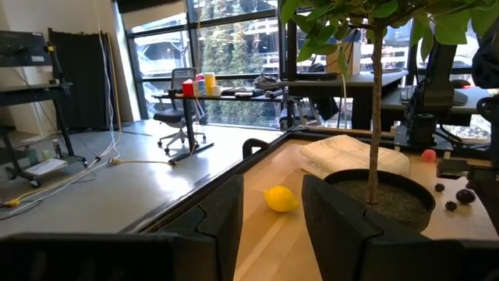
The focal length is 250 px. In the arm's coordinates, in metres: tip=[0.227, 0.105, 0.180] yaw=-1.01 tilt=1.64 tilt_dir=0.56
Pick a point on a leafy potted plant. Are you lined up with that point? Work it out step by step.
Leafy potted plant: pixel (440, 18)
Where the gripper would land if lowered vertically: below the picture
Offset right in the picture ≈ 0.173 m
Offset up in the picture ≈ 0.163 m
Picture right, in the arm's axes = (cos(yaw), sin(yaw)) = (cos(-1.01), sin(-1.01)) = (0.532, -0.847)
Picture up, in the arm's axes = (-sin(yaw), cos(yaw)) = (0.847, 0.532)
Move = offset right × picture right + offset up × picture up = 0.173 × (0.532, -0.847) + 0.163 × (0.847, 0.532) = (0.230, -0.060) m
New position = tip + move = (0.227, 0.105) + (0.230, -0.060) = (0.457, 0.045) m
Distance to move = √(0.230² + (-0.060)²) = 0.238 m
Lined up (within 0.02 m)? 0.238 ≥ 0.02, so no
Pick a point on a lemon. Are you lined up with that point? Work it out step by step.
Lemon: pixel (279, 197)
Where the gripper would land if lowered vertically: below the picture
Offset right in the picture ≈ 0.028 m
Offset up in the picture ≈ 0.281 m
Picture right, in the arm's axes = (cos(yaw), sin(yaw)) = (cos(-1.01), sin(-1.01)) = (0.532, -0.847)
Picture up, in the arm's axes = (-sin(yaw), cos(yaw)) = (0.847, 0.532)
Move = offset right × picture right + offset up × picture up = 0.028 × (0.532, -0.847) + 0.281 × (0.847, 0.532) = (0.253, 0.126) m
New position = tip + move = (0.227, 0.105) + (0.253, 0.126) = (0.480, 0.231) m
Distance to move = √(0.253² + 0.126²) = 0.283 m
Lined up (within 0.02 m)? 0.283 ≥ 0.02, so no
